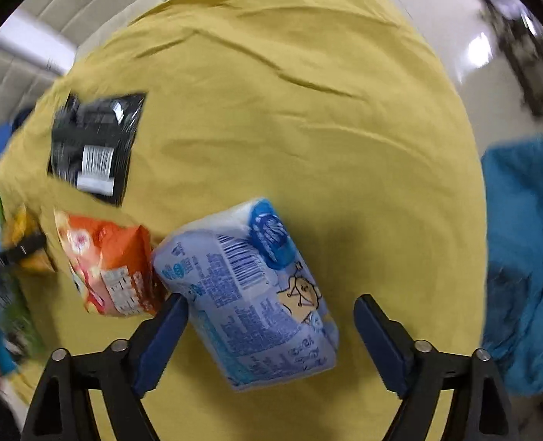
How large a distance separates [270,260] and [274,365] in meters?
0.053

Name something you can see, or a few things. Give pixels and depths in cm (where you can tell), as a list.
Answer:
- orange snack bag (110,267): 10.4 cm
- pale blue snack pack (256,290): 10.1 cm
- teal beanbag (532,256)

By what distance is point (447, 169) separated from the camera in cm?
10.2

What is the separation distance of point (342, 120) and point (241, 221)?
7.0 cm

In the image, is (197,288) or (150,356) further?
(197,288)

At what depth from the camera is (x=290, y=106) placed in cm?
11.0

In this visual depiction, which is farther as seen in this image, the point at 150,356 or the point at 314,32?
the point at 314,32

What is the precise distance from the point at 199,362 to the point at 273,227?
0.112 metres

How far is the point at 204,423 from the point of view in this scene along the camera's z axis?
5.75 inches

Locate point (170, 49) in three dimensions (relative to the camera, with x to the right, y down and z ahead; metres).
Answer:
(-0.067, -0.116, 0.118)

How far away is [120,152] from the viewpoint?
0.425 feet

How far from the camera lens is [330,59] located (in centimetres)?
10.7

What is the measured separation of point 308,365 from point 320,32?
0.186m

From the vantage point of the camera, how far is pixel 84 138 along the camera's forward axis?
0.423 feet

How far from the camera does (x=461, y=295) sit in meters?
0.108

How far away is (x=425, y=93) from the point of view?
10.3 centimetres

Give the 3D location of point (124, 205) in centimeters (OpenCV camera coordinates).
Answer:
(-9.5, -1.1, 13.2)
